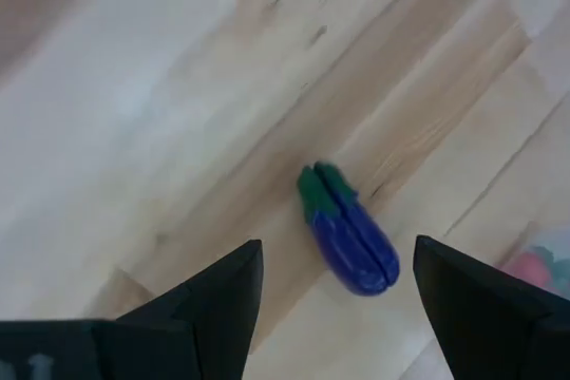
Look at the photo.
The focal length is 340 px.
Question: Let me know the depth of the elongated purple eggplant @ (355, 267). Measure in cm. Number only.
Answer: 16.9

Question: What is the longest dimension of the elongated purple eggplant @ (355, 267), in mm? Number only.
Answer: 67

